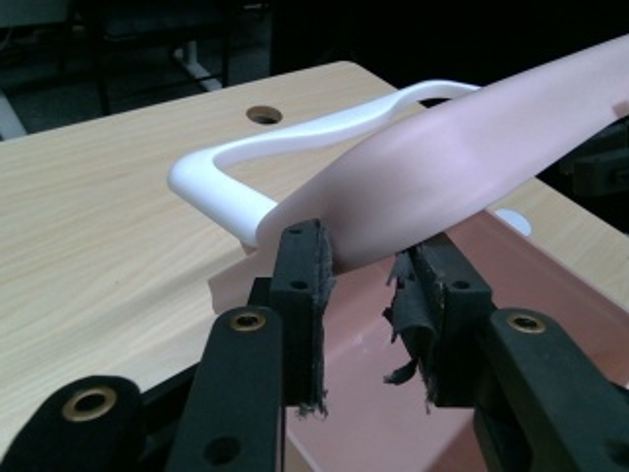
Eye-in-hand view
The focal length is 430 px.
Q: Depth estimate for the lid at (498, 148), please. I need it in cm.
A: Around 10.4cm.
Q: How far do you reckon the lid at (498, 148) is from point (209, 229), in cm?
A: Straight line: 35.8cm.
Q: depth from camera for point (2, 404)
I need it in cm.
A: I'd estimate 29.1cm.
Q: Report the depth difference of point (120, 79) with respect to point (321, 154). I need it in cm.
A: Point (120, 79) is 119.3cm farther back.
Q: please estimate depth for point (20, 122)
I need it in cm.
A: 144.2cm, roughly.
Q: If you measured straight from point (20, 122) to point (120, 79) with a ruler, what would you get, in cm?
A: About 44.2cm.
Q: the depth at point (252, 183), in cm?
A: Roughly 48.7cm.
